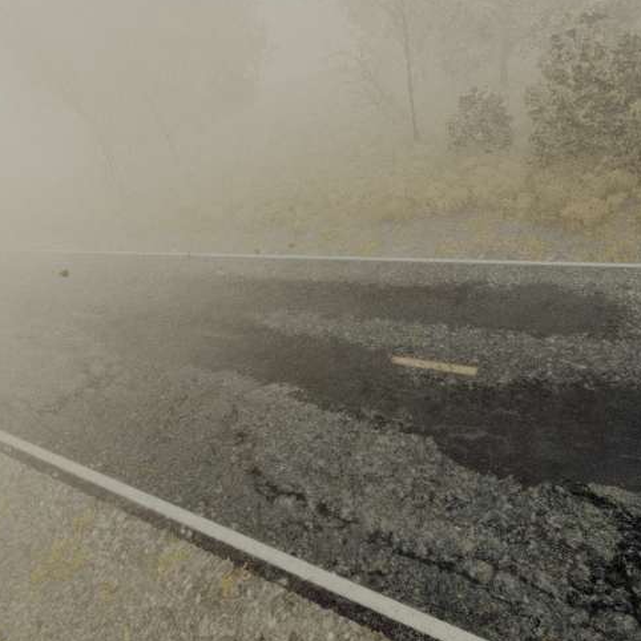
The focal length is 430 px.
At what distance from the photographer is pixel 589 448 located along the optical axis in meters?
5.52

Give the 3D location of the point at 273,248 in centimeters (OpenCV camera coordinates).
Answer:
(-150, -232, 1343)

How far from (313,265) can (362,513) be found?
7.10 m

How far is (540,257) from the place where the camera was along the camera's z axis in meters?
9.45

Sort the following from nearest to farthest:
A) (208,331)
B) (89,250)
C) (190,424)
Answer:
(190,424) → (208,331) → (89,250)

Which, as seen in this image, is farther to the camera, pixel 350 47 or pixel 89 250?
pixel 350 47

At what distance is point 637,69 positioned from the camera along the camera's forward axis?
1050 cm

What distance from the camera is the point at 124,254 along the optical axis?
15.8 m

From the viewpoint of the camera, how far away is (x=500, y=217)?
11.3 metres

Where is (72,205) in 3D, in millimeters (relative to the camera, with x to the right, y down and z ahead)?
(-13550, -6327, 23278)

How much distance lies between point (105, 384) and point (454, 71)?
75.9 feet

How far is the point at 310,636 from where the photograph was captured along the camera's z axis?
16.2 feet

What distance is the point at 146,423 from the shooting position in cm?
812

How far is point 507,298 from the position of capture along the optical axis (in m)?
8.30

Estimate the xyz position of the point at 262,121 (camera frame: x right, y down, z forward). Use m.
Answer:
(-4.06, -14.00, 29.43)

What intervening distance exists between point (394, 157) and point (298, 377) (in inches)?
508

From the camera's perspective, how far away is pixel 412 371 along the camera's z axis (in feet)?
24.1

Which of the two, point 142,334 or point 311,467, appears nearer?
point 311,467

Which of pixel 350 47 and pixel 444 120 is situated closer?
pixel 444 120

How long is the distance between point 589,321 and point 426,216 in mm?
6348

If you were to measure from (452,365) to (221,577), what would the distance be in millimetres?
4623

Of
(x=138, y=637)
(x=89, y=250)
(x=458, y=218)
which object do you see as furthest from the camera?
(x=89, y=250)

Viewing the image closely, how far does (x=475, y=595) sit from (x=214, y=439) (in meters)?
4.49
